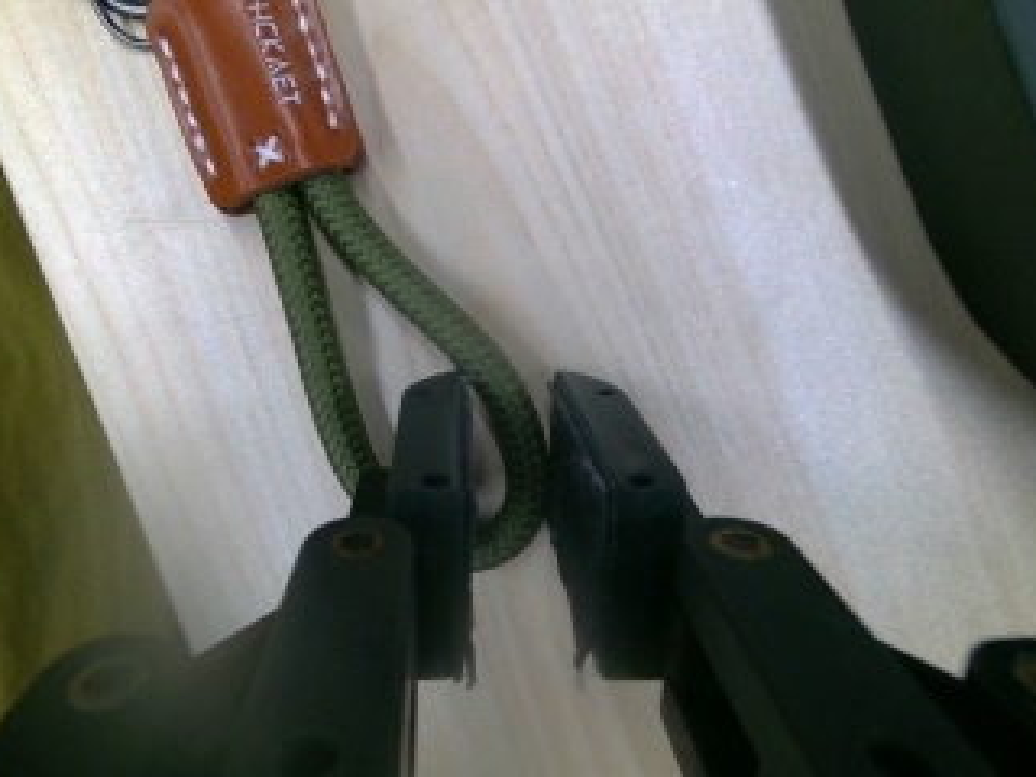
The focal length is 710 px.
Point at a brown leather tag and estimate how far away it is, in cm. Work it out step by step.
Location: (241, 50)
Opposite edges: (174, 113), (331, 61)
Size in pixels = sqrt((331 - 174)^2 + (113 - 61)^2) = 165 px
Actual size ≈ 2.6 cm
Depth = focal length * actual size / size in pixels = 710 * 2.6 / 165 = 11.2 cm
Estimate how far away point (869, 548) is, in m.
0.107
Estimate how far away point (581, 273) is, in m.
0.108
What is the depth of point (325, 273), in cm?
11.3
